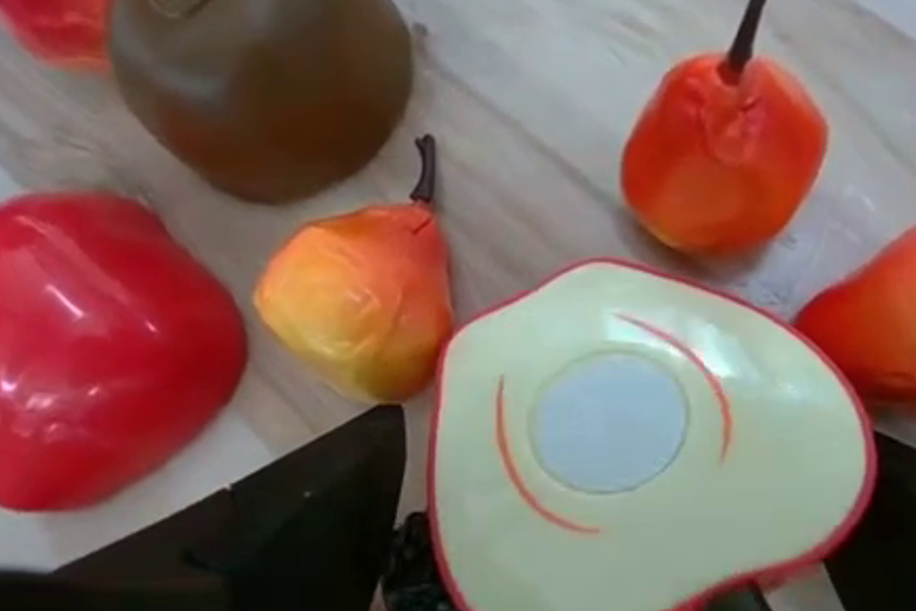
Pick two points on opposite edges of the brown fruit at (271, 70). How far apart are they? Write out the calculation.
Physical size ≈ 5.0 cm
Opposite edges: (112, 70), (412, 70)
Size in pixels = 412 - 112 = 300 px
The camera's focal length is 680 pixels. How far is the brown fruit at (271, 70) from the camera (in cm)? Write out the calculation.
Distance = focal length * physical size / size in pixels = 680 * 5.0 / 300 = 11.3 cm
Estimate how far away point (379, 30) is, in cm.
12.2
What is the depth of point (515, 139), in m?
0.127
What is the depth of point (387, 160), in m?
0.131
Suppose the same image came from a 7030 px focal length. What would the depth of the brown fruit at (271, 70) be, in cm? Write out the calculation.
Distance = focal length * physical size / size in pixels = 7030 * 5.0 / 300 = 117.2 cm
